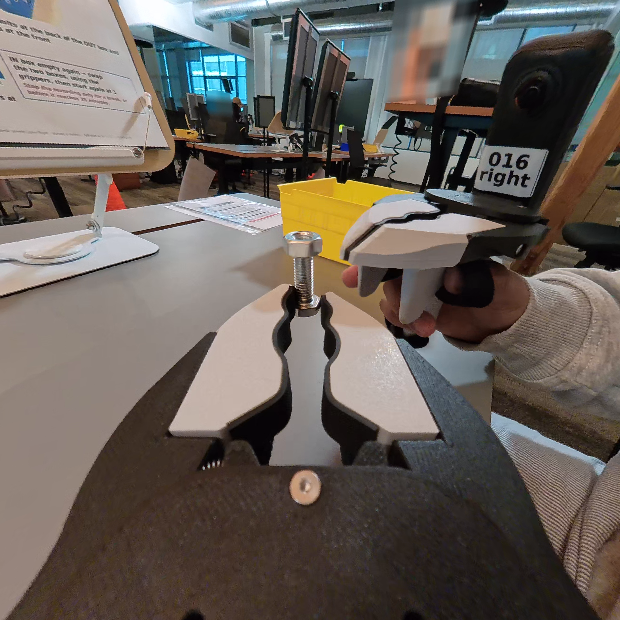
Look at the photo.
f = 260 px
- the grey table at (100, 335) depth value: 25.5 cm
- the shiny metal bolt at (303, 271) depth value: 12.7 cm
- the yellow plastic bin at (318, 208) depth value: 41.0 cm
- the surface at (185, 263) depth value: 39.8 cm
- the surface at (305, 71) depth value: 99.4 cm
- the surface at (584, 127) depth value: 362.0 cm
